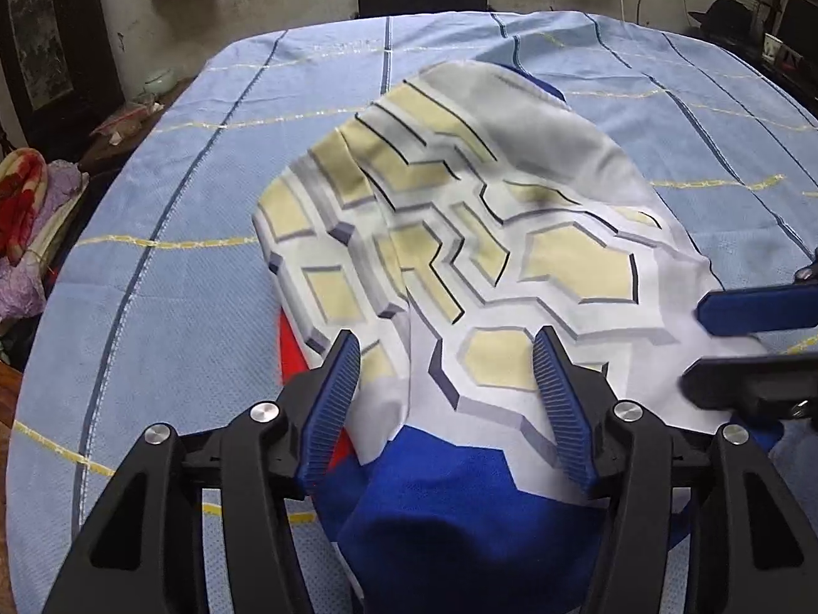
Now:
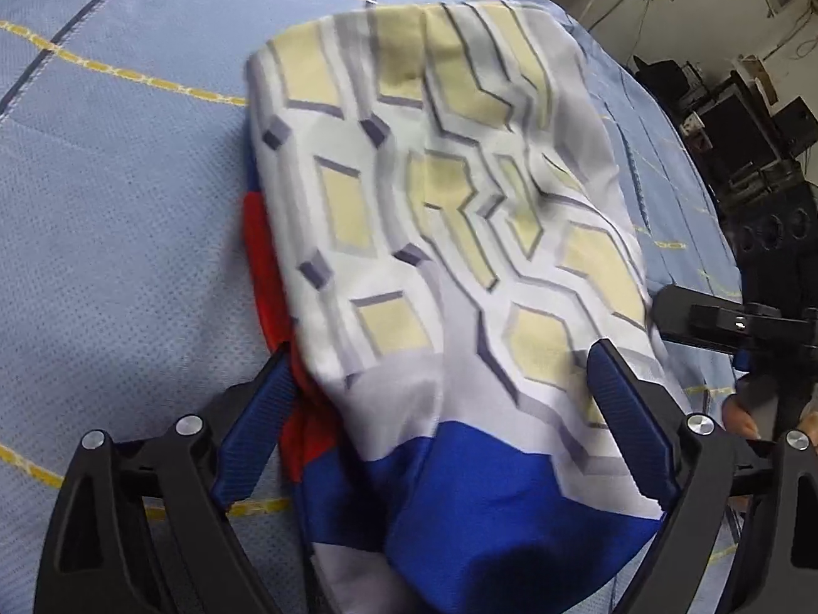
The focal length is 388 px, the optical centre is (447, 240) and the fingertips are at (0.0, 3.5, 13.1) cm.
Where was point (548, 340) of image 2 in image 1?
[508, 349]
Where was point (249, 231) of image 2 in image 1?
[281, 325]
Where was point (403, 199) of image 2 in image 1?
[382, 273]
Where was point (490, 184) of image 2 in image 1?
[451, 233]
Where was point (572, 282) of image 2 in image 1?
[533, 290]
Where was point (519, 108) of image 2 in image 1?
[451, 159]
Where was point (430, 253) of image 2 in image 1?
[405, 306]
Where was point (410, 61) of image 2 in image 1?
[350, 171]
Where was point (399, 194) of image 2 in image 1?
[378, 270]
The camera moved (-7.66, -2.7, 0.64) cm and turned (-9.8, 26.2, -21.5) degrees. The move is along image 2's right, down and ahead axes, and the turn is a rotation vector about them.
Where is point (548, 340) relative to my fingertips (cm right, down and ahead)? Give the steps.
Same point in image 1: (508, 349)
Lens distortion: small
Corrected for the turn = (508, 349) rotated by (9.8, -26.2, 21.5) degrees = (298, 265)
Parallax in x = 298 - 548 = -250 px
Pixels from centre = 298 - 447 = -149 px
Depth = (focal length * move right - pixels from centre * move ahead) / parallax = (388 * (-7.66) - (-149) * 0.64) / (-250) = (-2972.08 - (-95.36)) / (-250) = -2876.72 / (-250) = 11.5 cm
Right of the camera ~ 3.2 cm
Down from the camera ~ 3.1 cm
Offset = (right, down, depth) - fingertips = (3.2, 3.1, 11.5) - (0.0, 3.5, 13.1) = (3.2, -0.4, -1.6) cm
Between the fingers? maybe
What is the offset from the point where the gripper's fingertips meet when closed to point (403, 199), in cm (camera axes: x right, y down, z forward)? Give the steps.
Same point in image 1: (382, 273)
Lens distortion: small
Corrected for the turn = (382, 273) rotated by (9.8, -26.2, 21.5) degrees = (175, 136)
Parallax in x = 175 - 403 = -228 px
Pixels from centre = 175 - 447 = -272 px
Depth = (focal length * move right - pixels from centre * move ahead) / parallax = (388 * (-7.66) - (-272) * 0.64) / (-228) = (-2972.08 - (-174.08)) / (-228) = -2798 / (-228) = 12.3 cm
Right of the camera = (x - centre x) * depth / focal length = (403 - 447) * 12.3 / 388 = -1.4 cm
Down from the camera = (y - centre y) * depth / focal length = (199 - 240) * 12.3 / 388 = -1.3 cm
Offset = (right, down, depth) - fingertips = (-1.4, -1.3, 12.3) - (0.0, 3.5, 13.1) = (-1.4, -4.8, -0.8) cm
Between the fingers? no
